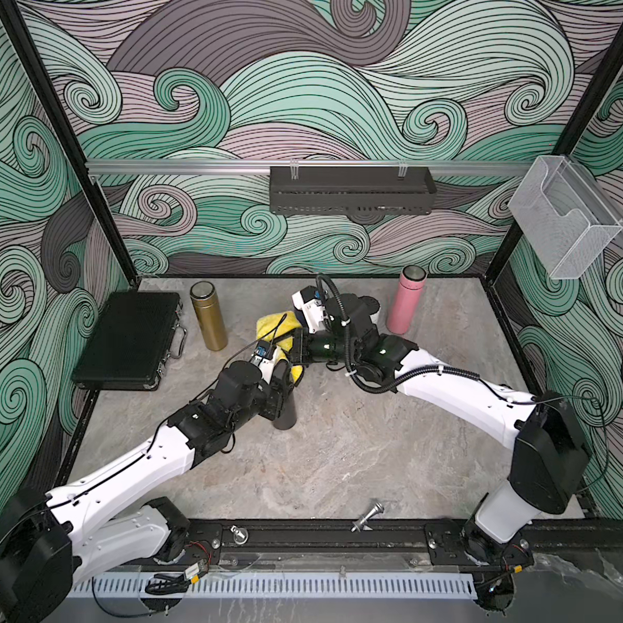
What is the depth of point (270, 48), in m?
0.795
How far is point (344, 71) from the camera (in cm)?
82.0
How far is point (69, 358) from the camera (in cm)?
94.6
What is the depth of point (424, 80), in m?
0.831
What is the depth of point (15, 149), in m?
0.763
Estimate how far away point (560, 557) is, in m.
0.725
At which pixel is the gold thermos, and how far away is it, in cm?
(203, 296), 89.8 cm
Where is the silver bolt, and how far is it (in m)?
(378, 508), 0.772 m
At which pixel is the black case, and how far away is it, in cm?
(131, 343), 100.2 cm
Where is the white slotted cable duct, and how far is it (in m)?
(124, 586), 0.711 m
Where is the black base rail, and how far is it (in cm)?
(214, 544), 74.2 cm
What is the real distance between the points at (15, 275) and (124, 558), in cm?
57.7
